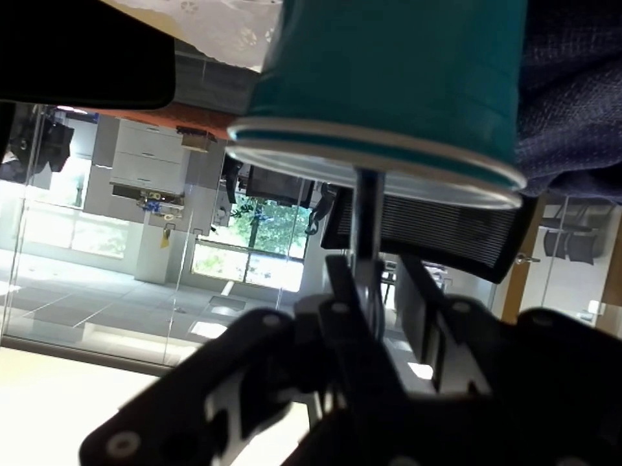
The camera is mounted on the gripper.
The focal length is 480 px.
Query: What's the camera depth reading for the pen near (x=367, y=213)? (in cm) Number only.
Result: 16.0
Query: From this vantage point, how far off is the cup near (x=383, y=77)? (in cm) Number only.
Result: 12.7
Query: Is the distance from the camera to the spot at pixel (x=167, y=254) smaller than the distance from the camera to the spot at pixel (x=598, y=19)? Return a boolean.
Result: false
Query: Which is closest to the camera between the spot at pixel (x=373, y=185) and the spot at pixel (x=16, y=429)?
Result: spot at pixel (x=373, y=185)
Query: Which is farther out, the spot at pixel (x=89, y=197) or the spot at pixel (x=332, y=393)?
Result: spot at pixel (x=89, y=197)
Query: Please estimate how far the pen near (x=367, y=213) lies from the spot at pixel (x=373, y=185). (in cm) Number only.
Result: 0.9
Query: Can you tell how far the spot at pixel (x=411, y=244) is from the camera? (in cm) Number only.
Result: 116.0
